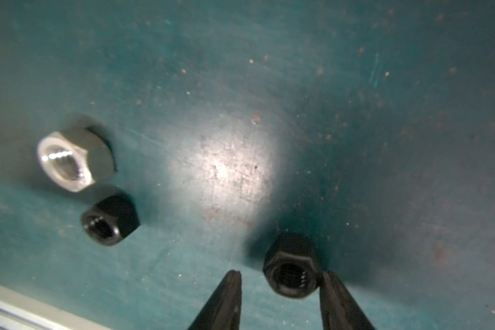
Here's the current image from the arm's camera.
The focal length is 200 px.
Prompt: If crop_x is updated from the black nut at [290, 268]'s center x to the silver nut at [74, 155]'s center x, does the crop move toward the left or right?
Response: left

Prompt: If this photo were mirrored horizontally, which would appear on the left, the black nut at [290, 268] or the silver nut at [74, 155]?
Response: the black nut

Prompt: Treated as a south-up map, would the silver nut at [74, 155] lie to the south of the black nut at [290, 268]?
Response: yes

